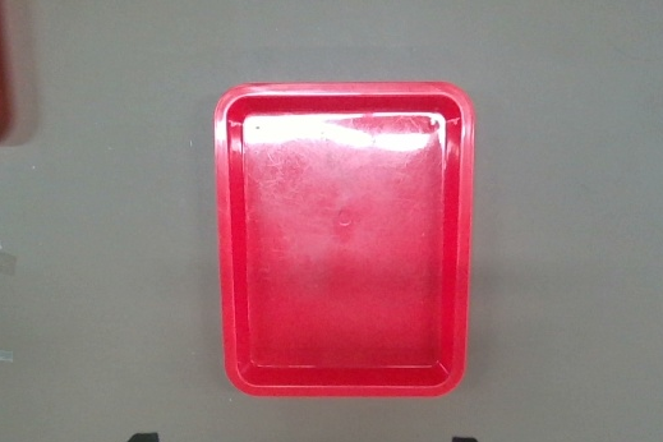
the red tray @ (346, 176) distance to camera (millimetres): 535
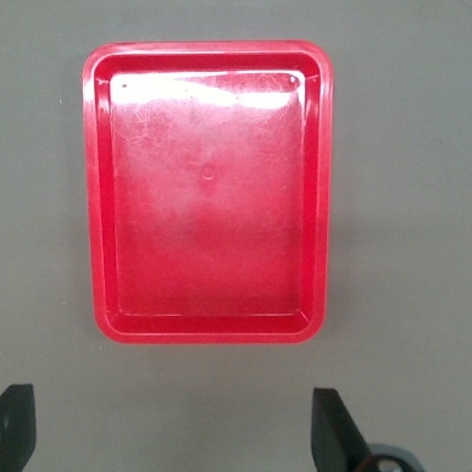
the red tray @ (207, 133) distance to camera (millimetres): 531
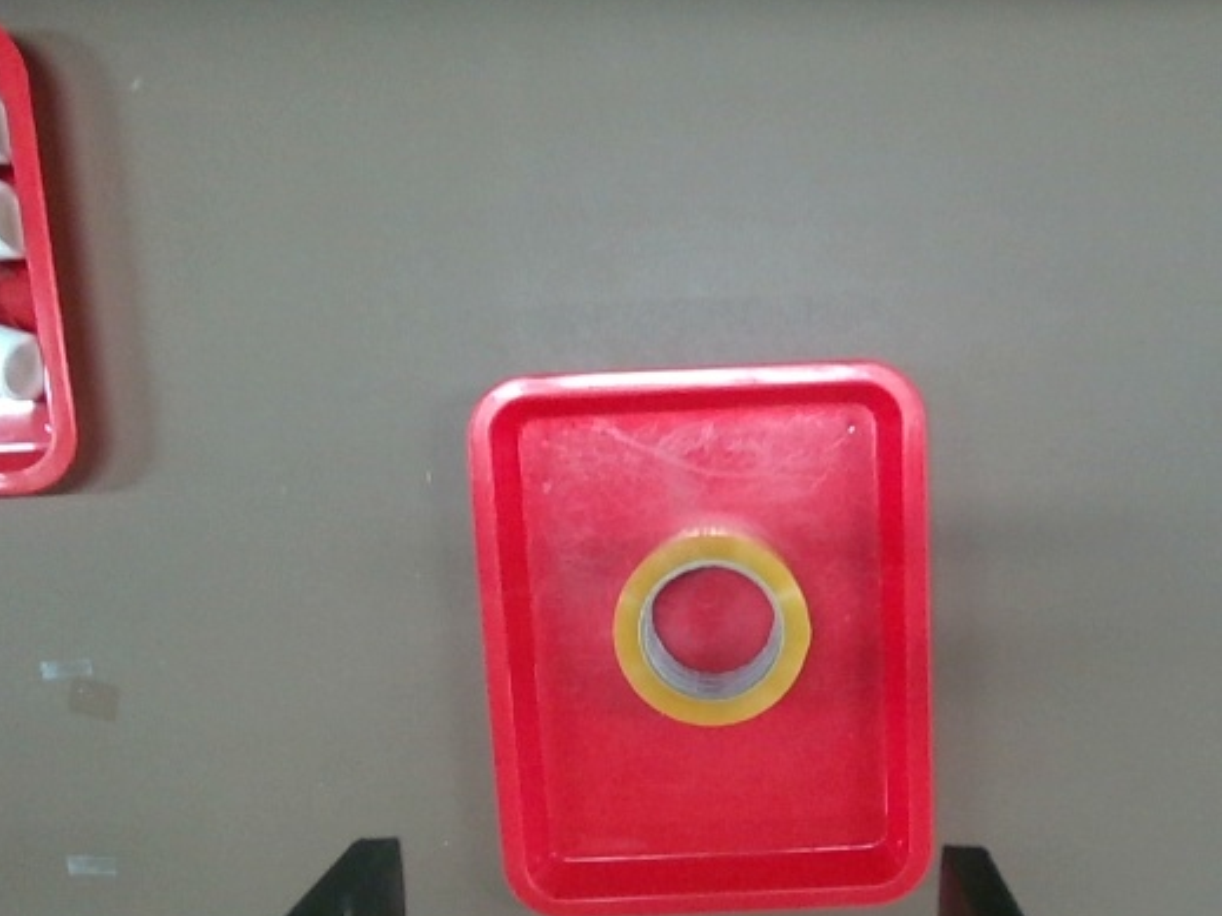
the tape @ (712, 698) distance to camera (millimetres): 521
